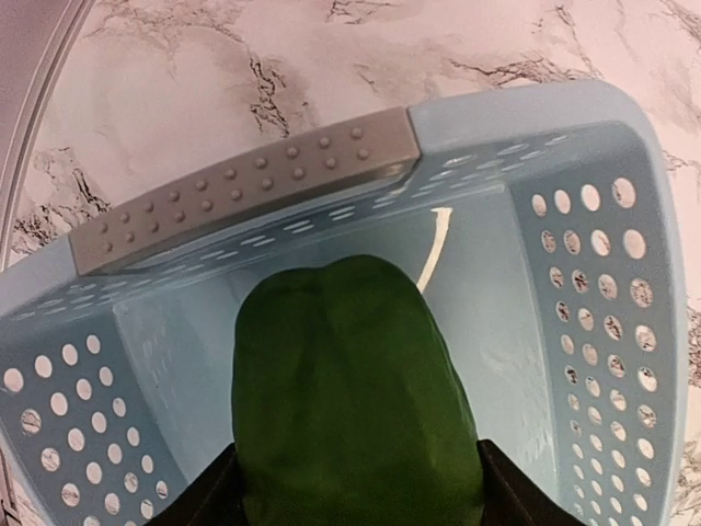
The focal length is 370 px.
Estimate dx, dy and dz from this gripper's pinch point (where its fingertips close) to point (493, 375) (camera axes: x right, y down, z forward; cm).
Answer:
(6.2, -0.5, 6.5)

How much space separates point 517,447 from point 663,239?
13.2 centimetres

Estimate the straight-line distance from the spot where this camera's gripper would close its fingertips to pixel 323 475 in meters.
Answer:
0.025

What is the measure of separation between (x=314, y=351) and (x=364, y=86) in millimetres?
117

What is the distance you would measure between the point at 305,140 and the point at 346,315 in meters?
0.043

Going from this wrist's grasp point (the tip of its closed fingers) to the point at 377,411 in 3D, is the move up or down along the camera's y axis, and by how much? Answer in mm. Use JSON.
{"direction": "up", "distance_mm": 22}

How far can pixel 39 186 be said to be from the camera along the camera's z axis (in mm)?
143

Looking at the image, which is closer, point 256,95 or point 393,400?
point 393,400

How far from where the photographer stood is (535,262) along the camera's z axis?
146 millimetres

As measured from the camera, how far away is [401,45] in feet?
0.477

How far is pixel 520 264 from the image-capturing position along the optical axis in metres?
0.153

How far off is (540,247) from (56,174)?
0.767ft

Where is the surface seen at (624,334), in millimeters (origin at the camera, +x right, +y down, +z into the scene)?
(88, 21, 98)

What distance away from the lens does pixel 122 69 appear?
0.140m

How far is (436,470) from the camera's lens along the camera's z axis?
6.9cm

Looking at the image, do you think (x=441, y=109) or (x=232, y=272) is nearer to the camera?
(x=441, y=109)

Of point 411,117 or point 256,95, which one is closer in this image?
point 411,117

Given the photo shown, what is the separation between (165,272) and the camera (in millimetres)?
115

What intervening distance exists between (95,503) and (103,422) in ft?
0.113

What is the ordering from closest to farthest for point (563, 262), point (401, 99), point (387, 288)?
point (387, 288), point (563, 262), point (401, 99)

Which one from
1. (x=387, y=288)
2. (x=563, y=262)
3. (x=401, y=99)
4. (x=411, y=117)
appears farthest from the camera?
(x=401, y=99)

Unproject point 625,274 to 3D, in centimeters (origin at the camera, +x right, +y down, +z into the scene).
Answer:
(8.2, 0.1, 9.2)

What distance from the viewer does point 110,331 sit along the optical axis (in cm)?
14.1

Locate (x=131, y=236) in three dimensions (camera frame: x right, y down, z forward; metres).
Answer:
(-0.046, -0.007, 0.066)

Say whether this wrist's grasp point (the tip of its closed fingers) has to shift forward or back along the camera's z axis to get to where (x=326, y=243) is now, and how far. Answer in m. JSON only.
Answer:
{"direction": "forward", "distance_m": 0.056}

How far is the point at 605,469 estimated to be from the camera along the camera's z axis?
11.9 centimetres

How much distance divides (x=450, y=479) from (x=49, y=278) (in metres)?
0.102
